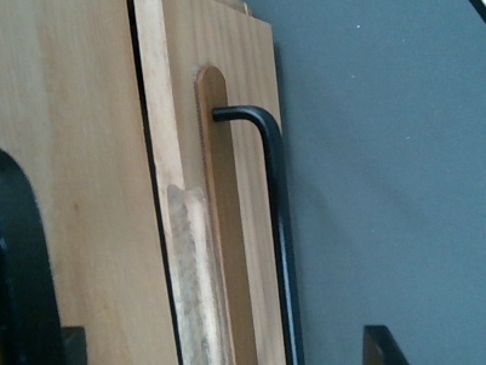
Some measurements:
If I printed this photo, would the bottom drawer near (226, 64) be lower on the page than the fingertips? No.
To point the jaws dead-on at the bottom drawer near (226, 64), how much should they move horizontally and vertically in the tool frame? Left: 0.005m, up: 0.100m.
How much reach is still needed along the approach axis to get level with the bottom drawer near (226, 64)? 0.119m.
